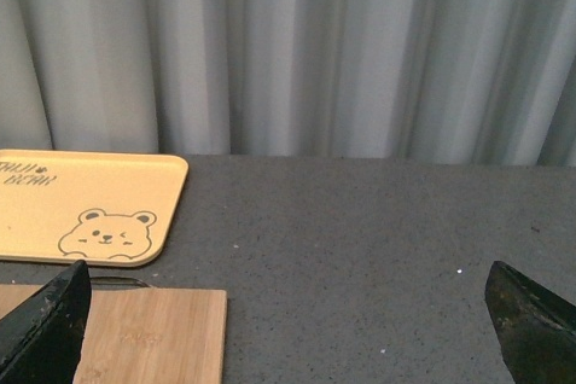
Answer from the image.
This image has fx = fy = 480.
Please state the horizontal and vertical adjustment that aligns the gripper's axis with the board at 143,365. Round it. left 9 cm, then down 27 cm
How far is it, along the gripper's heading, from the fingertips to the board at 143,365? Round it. 18 cm
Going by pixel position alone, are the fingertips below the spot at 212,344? no
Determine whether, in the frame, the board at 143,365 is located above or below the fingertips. below
